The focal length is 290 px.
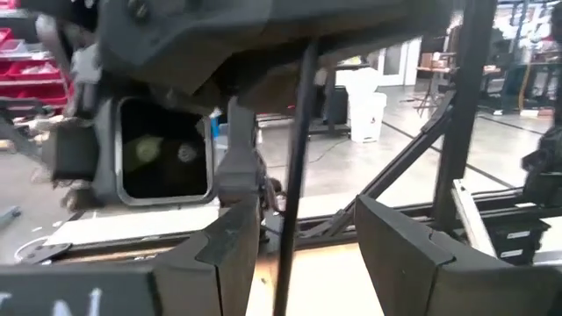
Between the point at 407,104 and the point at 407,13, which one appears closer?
the point at 407,13

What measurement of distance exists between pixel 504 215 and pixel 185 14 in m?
0.661

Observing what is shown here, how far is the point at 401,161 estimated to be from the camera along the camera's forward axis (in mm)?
469

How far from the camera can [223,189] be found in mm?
442

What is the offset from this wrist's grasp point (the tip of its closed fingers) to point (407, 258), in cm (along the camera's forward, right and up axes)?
(-4.0, 2.0, -0.5)

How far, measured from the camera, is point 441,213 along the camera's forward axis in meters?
0.524

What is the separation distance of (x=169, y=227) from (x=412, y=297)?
1.828ft

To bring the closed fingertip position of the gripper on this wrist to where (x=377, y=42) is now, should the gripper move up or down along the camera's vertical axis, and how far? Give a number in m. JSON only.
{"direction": "up", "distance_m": 0.050}

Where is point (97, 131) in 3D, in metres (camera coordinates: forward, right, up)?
(0.107, -0.071, 0.011)

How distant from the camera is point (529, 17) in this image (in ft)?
12.098

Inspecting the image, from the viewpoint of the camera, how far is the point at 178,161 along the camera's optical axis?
0.127 meters

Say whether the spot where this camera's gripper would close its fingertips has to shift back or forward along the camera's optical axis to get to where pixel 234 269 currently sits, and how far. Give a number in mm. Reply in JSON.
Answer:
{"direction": "back", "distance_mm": 39}

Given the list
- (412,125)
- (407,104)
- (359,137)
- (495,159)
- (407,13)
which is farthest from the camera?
(407,104)

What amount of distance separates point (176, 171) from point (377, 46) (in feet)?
0.312

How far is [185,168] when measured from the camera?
0.129m

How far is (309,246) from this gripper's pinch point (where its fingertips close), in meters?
0.410

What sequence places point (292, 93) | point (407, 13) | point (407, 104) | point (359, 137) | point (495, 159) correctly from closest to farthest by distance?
1. point (407, 13)
2. point (292, 93)
3. point (495, 159)
4. point (359, 137)
5. point (407, 104)

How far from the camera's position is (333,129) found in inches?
152.60

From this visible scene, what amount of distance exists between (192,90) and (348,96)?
12.454ft

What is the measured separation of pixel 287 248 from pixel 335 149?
344.7 centimetres

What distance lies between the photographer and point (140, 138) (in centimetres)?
11.6

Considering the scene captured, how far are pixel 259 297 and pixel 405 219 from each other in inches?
14.94

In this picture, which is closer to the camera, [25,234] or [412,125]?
[25,234]

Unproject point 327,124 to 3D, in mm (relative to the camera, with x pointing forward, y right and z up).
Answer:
(3865, 606, 493)

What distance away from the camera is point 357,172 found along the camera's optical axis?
2.851m

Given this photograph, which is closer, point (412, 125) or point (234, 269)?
point (234, 269)

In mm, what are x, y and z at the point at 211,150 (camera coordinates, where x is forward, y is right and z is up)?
(136, -35, 5)
